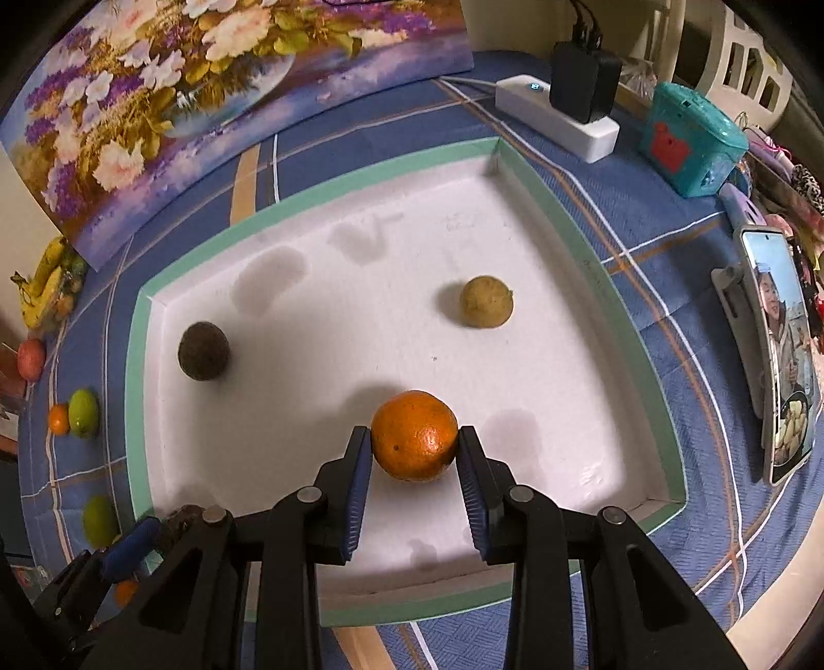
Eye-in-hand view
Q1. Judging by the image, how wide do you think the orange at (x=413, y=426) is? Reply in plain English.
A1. Width-wise, the orange at (x=413, y=426) comes in at 0.031 meters.

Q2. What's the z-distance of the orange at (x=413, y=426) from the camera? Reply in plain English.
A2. The estimated depth of the orange at (x=413, y=426) from the camera is 0.110 meters.

